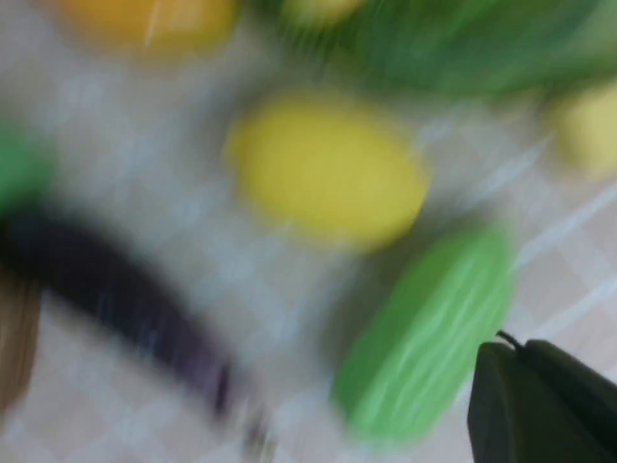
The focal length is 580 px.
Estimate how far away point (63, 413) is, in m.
0.282
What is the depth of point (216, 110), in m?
0.283
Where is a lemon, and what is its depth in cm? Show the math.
Pixel: (332, 177)
Opposite edges: (231, 129), (422, 202)
Span in the image = √((422 - 231)² + (202 - 129)²) = 204 px
True span ≈ 8.7 cm
Depth = focal length · true span / span in the image = 580 · 8.7 / 204 = 24.7 cm
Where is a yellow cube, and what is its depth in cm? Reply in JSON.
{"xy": [612, 126], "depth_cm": 25.4}
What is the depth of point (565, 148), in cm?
26.7
